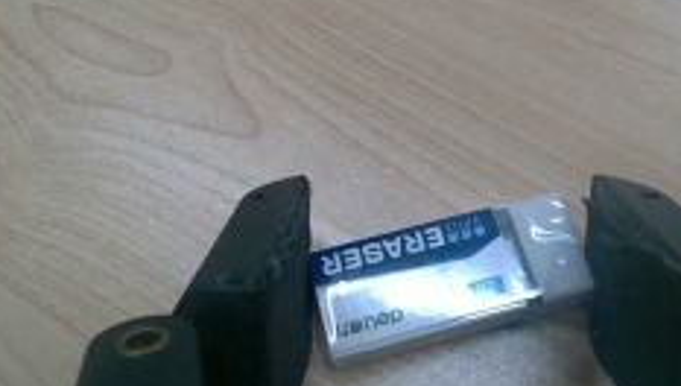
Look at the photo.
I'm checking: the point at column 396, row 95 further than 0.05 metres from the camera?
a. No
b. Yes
b.
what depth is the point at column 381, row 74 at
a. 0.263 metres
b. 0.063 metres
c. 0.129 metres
c.
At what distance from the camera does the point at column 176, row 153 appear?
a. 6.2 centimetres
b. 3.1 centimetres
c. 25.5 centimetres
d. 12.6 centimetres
d.
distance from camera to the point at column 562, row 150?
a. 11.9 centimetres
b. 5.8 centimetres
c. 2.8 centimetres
a.
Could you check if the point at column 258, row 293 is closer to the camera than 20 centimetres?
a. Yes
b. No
a.
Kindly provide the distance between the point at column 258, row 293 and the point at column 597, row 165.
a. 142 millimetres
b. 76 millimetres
b.
